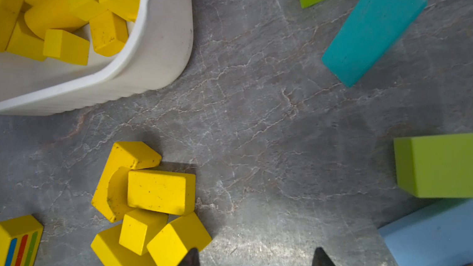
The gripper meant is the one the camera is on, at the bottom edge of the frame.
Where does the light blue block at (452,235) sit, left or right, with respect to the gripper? right
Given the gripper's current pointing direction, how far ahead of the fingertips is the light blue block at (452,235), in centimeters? 2.2cm
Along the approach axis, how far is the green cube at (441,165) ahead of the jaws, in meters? 0.029m
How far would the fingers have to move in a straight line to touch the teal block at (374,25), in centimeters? 13.5cm
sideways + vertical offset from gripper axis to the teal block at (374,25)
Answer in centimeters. right: 6.8cm, then up: 9.0cm
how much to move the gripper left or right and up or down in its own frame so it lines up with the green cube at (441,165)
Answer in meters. right: 0.095m, then up: 0.030m
